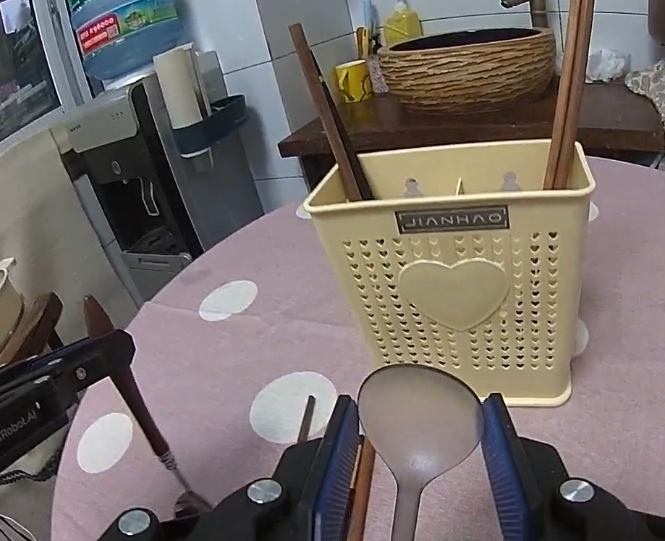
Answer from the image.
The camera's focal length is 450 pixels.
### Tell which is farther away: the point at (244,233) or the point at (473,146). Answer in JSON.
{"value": "point at (244,233)"}

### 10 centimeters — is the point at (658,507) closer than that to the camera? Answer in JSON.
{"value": false}

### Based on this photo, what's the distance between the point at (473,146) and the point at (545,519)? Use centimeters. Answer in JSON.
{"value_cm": 21.8}

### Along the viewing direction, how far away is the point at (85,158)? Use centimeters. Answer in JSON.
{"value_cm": 99.7}

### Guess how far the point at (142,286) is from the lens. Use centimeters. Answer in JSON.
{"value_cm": 121.3}

